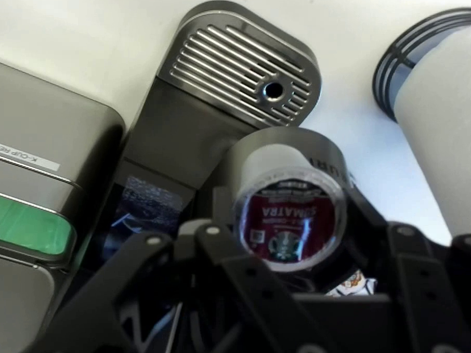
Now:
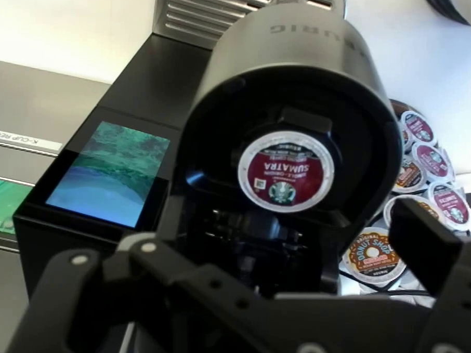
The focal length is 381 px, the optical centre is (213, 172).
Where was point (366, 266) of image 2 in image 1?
hidden
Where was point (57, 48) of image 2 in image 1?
[51, 59]
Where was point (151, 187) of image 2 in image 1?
hidden
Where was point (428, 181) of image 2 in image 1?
hidden
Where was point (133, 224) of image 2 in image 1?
hidden
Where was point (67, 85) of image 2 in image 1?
[57, 96]
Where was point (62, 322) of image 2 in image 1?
on the gripper
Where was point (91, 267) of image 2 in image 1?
on the gripper
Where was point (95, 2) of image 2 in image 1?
[103, 31]
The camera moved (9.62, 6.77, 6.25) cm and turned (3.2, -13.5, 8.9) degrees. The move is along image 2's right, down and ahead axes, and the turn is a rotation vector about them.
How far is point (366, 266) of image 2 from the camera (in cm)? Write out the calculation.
Same point in image 1: hidden, so can't triangulate
Depth ~ 32.7 cm
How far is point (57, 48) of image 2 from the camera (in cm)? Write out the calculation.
Same point in image 1: (51, 59)
Lens distortion: small
With the camera's turn undone = (51, 59) rotated by (-3.2, 13.5, -8.9) degrees = (138, 106)
Shift in x = 138 - 57 = 81 px
Pixels from centre = 138 - 213 = -75 px
Depth = (focal length * move right - pixels from centre * move ahead) / shift = (381 * 9.62 - (-75) * 6.25) / 81 = (3665.22 - (-468.75)) / 81 = 4133.97 / 81 = 51.0 cm
